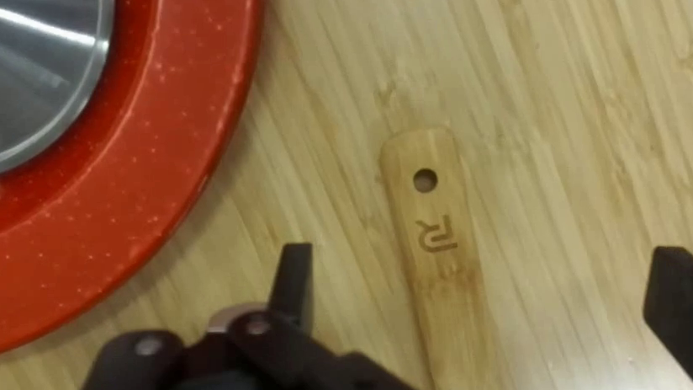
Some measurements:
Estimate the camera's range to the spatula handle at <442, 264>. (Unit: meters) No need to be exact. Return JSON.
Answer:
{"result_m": 0.21}
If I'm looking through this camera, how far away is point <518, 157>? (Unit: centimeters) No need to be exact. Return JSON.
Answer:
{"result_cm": 21}
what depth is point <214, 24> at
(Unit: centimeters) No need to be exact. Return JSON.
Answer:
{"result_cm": 18}
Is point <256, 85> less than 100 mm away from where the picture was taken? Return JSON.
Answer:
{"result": false}
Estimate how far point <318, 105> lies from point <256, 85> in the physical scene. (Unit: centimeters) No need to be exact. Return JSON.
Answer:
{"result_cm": 2}
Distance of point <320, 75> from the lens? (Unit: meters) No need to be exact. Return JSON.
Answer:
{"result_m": 0.20}
